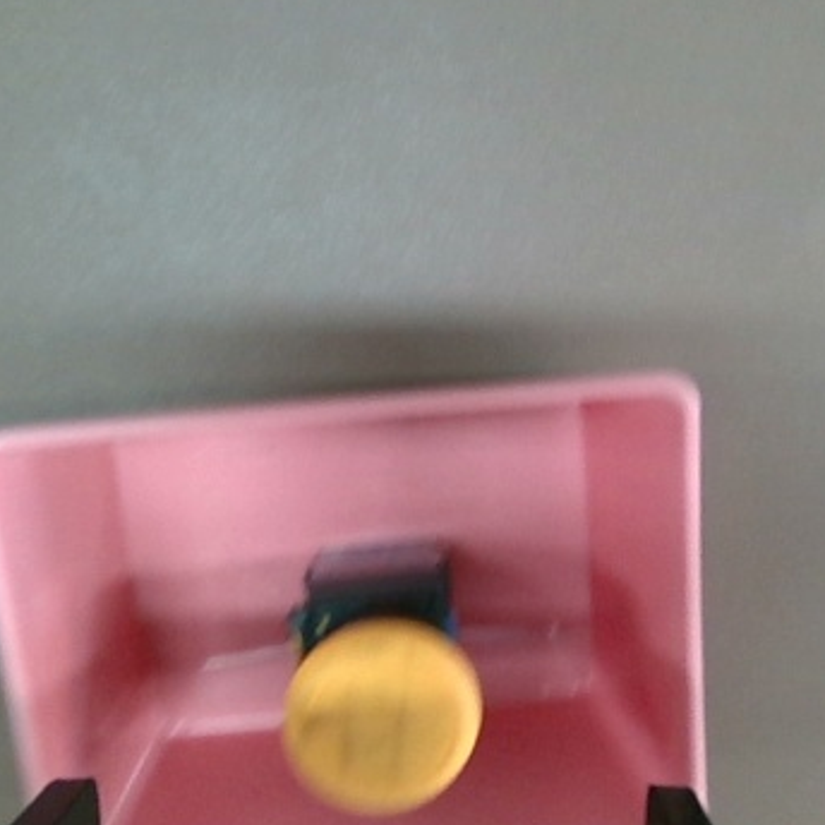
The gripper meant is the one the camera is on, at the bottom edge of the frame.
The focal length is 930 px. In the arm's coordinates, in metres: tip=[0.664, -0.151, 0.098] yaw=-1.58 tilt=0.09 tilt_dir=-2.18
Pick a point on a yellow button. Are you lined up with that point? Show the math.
Yellow button: at (384, 706)
Where the gripper would land: (379, 757)
Offset right in the picture ~ 0.002 m
Offset up in the picture ~ 0.010 m
Picture right, in the arm's axes = (cos(yaw), sin(yaw)) = (cos(-1.58), sin(-1.58)) = (-0.009, -1.000)
Picture up, in the arm's axes = (-sin(yaw), cos(yaw)) = (1.000, -0.009)
Move = offset right * picture right + offset up * picture up = 0.002 * (-0.009, -1.000) + 0.010 * (1.000, -0.009) = (0.010, -0.002) m
Goal = tip + move = (0.664, -0.151) + (0.010, -0.002) = (0.674, -0.153) m
Length of the move = sqrt(0.010**2 + (-0.002)**2) = 0.010 m
Lined up (within 0.02 m)? 0.010 < 0.02, so yes
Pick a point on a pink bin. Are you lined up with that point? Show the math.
Pink bin: at (145, 545)
Where the gripper would land: (379, 757)
Offset right in the picture ~ -0.060 m
Offset up in the picture ~ 0.025 m
Picture right, in the arm's axes = (cos(yaw), sin(yaw)) = (cos(-1.58), sin(-1.58)) = (-0.009, -1.000)
Picture up, in the arm's axes = (-sin(yaw), cos(yaw)) = (1.000, -0.009)
Move = offset right * picture right + offset up * picture up = -0.060 * (-0.009, -1.000) + 0.025 * (1.000, -0.009) = (0.026, 0.060) m
Goal = tip + move = (0.664, -0.151) + (0.026, 0.060) = (0.690, -0.091) m
Length of the move = sqrt(0.026**2 + 0.060**2) = 0.065 m
Lined up (within 0.02 m)? 0.065 >= 0.02, so no
